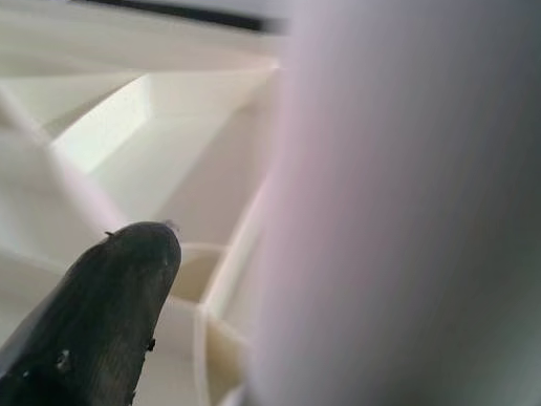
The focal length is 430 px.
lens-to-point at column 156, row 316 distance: 8.2 centimeters
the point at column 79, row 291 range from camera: 6.7 centimeters
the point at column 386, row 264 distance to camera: 5.8 centimeters
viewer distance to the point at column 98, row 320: 6.6 centimeters
